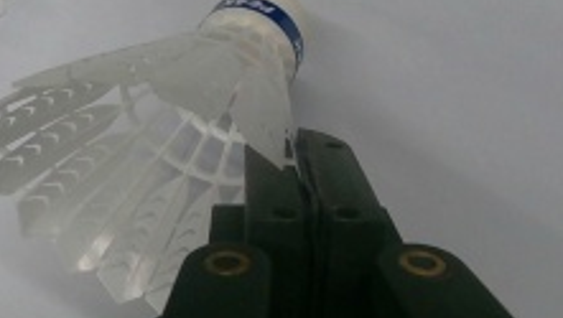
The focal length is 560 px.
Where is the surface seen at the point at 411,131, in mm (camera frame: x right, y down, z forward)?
(36, -8, 158)

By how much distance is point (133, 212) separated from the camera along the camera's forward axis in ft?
0.473

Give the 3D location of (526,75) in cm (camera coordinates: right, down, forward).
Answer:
(6.9, -2.4, 16.1)

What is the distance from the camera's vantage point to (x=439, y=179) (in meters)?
0.155

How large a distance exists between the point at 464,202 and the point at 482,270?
0.061 ft

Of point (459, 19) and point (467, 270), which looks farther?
point (459, 19)

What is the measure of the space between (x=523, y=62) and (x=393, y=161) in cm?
4.8

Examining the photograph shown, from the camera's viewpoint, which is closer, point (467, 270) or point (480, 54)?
point (467, 270)

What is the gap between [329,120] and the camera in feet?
0.524

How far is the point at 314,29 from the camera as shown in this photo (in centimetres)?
16.7

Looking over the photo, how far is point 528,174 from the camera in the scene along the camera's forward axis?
155 mm

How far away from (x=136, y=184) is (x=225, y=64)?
4.0cm

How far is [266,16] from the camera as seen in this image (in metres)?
0.139

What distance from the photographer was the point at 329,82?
16.3 cm

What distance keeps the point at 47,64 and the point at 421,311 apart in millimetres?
142

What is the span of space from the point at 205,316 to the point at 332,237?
0.025m

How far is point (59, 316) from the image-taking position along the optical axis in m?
0.148

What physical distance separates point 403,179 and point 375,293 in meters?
0.084

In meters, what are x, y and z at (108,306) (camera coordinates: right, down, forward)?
(-0.046, 0.039, 0.143)

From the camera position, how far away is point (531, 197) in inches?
6.03
